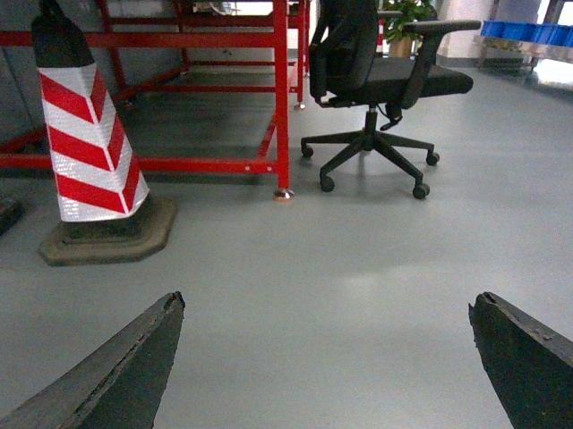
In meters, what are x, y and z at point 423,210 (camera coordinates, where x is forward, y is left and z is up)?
(1.310, -0.484, 0.043)

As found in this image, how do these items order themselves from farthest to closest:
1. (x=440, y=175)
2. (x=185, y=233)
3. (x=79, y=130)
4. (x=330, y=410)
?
1. (x=440, y=175)
2. (x=185, y=233)
3. (x=79, y=130)
4. (x=330, y=410)

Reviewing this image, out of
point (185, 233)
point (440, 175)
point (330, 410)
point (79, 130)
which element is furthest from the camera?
point (440, 175)

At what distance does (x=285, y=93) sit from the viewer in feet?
3.815

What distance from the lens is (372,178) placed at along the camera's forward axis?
154.1 centimetres

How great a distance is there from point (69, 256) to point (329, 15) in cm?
123.9

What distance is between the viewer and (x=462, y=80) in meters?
1.309

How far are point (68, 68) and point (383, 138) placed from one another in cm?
118.2

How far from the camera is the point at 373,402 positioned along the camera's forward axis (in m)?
0.697

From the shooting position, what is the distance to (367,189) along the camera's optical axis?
1456mm

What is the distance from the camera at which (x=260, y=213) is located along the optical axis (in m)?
1.292

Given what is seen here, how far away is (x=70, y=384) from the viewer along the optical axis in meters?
0.069

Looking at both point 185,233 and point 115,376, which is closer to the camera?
point 115,376

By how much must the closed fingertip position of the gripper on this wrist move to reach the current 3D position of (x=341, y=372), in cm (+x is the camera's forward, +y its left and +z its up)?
(65.1, -9.5, -29.5)

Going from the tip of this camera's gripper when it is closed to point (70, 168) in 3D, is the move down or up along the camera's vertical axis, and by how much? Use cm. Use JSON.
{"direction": "up", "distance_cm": 17.3}

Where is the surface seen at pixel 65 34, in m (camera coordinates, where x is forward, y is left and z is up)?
(0.869, 0.552, 0.460)

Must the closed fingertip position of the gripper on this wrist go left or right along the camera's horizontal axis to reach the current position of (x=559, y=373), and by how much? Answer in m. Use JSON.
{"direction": "right", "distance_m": 0.042}

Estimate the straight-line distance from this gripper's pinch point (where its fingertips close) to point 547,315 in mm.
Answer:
1013

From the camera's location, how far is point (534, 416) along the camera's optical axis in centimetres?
7.6

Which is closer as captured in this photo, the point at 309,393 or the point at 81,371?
the point at 81,371

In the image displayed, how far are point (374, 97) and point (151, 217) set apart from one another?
86.9 cm

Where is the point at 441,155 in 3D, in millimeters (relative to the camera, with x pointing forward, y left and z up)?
(1768, -744, 329)

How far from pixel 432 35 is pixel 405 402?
105.9 cm

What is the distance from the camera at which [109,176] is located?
101.2 cm

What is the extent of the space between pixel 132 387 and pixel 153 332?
0.012 meters

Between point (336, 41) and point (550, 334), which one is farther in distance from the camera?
point (336, 41)

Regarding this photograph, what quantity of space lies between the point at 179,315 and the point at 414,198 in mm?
1385
